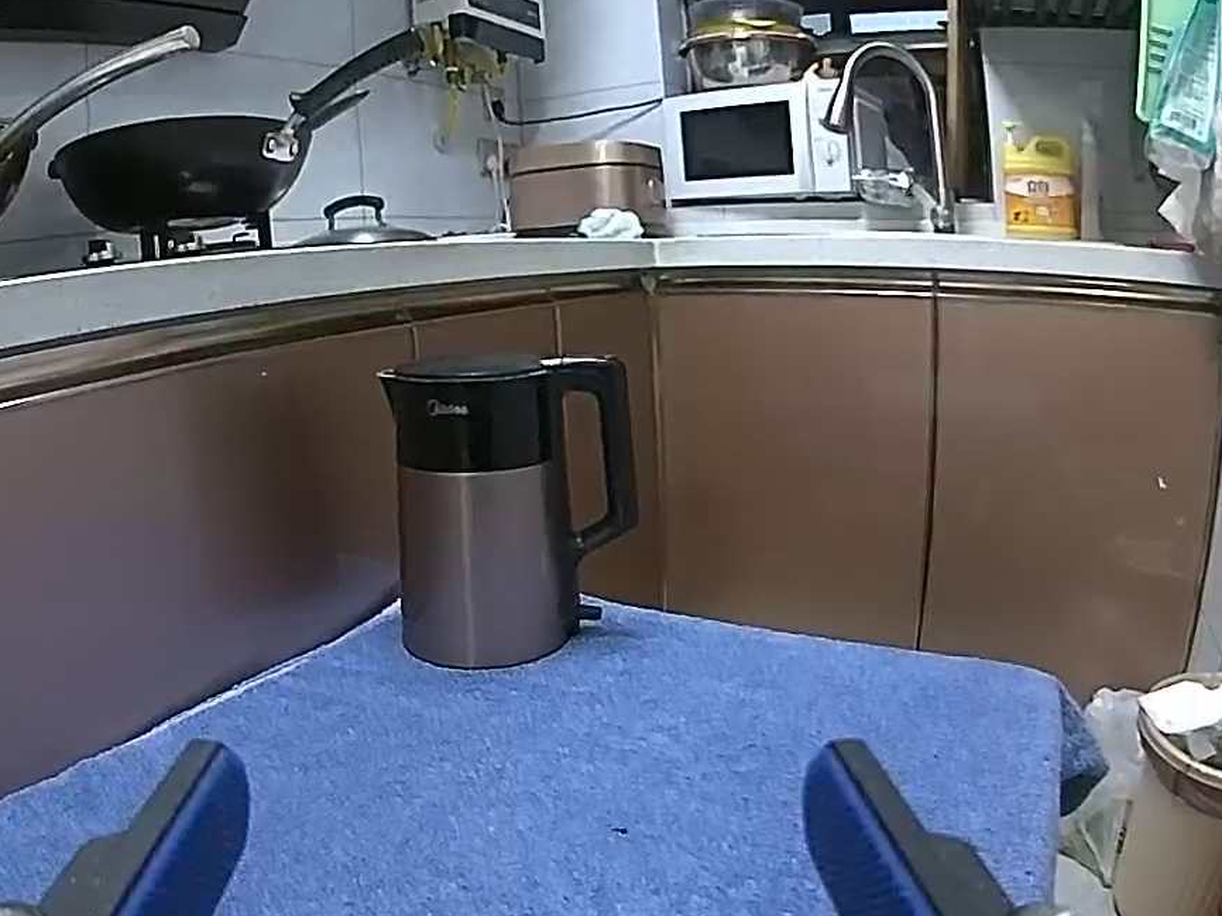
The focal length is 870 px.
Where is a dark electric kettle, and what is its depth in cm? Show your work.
Location: (487, 541)
Edges: (399, 518), (635, 497)
Apparent size = √((635 − 399)² + (518 − 497)²) = 237 px
Actual size ≈ 19.2 cm
Distance from the camera = focal length × actual size ÷ apparent size = 870 × 19.2 ÷ 237 = 70.5 cm
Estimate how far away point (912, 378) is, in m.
1.161
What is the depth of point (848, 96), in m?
1.325
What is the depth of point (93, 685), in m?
0.574
